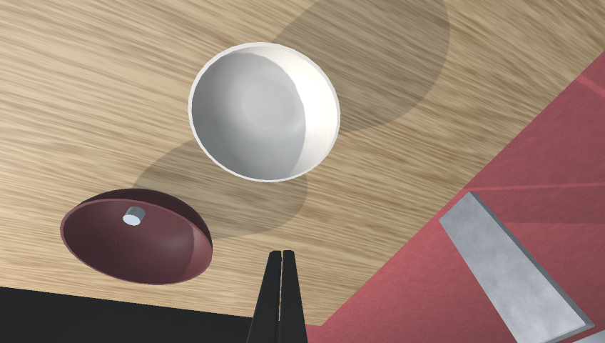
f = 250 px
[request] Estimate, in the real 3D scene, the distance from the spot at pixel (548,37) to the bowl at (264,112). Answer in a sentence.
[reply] distance from the spot at pixel (548,37) to the bowl at (264,112) is roughly 28.9 centimeters
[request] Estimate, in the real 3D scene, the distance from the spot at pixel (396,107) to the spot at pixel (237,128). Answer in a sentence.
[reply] distance from the spot at pixel (396,107) to the spot at pixel (237,128) is roughly 17.7 centimeters
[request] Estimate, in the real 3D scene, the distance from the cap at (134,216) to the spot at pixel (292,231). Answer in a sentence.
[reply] distance from the cap at (134,216) to the spot at pixel (292,231) is roughly 21.7 centimeters
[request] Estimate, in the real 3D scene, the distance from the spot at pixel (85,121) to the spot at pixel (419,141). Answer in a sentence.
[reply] distance from the spot at pixel (85,121) to the spot at pixel (419,141) is roughly 37.7 centimeters
